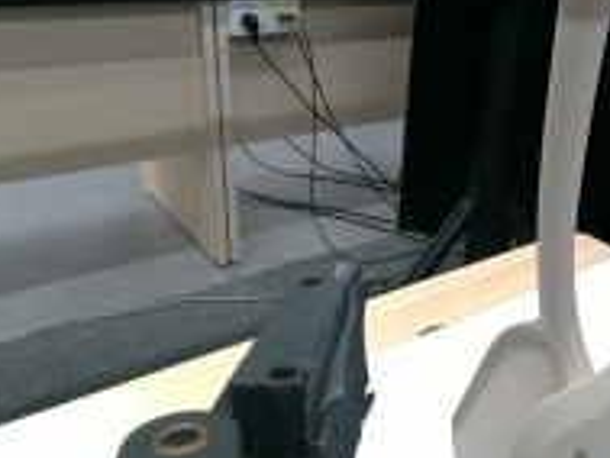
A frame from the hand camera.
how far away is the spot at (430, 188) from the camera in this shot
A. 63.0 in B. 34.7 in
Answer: A
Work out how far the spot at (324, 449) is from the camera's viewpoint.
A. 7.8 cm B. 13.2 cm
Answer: A
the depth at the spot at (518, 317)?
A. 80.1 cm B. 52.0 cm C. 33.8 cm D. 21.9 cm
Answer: B
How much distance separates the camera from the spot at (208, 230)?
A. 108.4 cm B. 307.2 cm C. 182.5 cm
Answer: C
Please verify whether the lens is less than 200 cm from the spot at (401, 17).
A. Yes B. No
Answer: A
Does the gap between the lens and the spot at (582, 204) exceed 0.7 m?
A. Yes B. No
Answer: A
